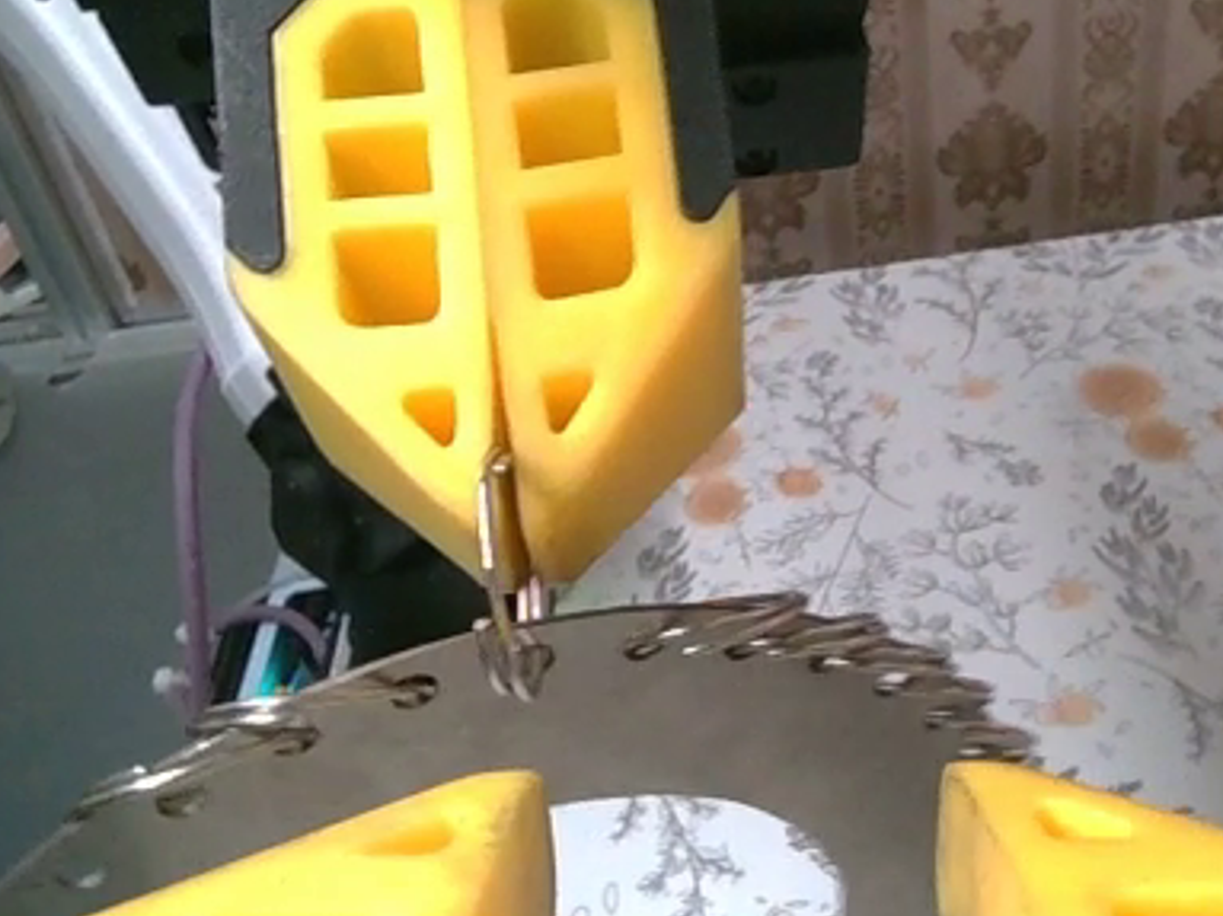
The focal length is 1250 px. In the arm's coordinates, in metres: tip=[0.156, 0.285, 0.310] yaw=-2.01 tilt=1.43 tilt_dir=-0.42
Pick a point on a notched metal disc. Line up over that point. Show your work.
Notched metal disc: at (659, 687)
Spot straight below the gripper: below the image
Gap right in the image ≈ -0.010 m
Gap up in the image ≈ 0.028 m
Image right, in the arm's axes = (cos(yaw), sin(yaw)) = (cos(-2.01), sin(-2.01)) = (-0.425, -0.905)
Image up, in the arm's axes = (-sin(yaw), cos(yaw)) = (0.905, -0.425)
Move = gap right × image right + gap up × image up = -0.010 × (-0.425, -0.905) + 0.028 × (0.905, -0.425) = (0.030, -0.003) m
Target = tip + move = (0.156, 0.285) + (0.030, -0.003) = (0.186, 0.282) m
Length of the move = √(0.030² + (-0.003)²) = 0.030 m
Already lined up (within 0.02 m)? 0.030 ≥ 0.02, so no
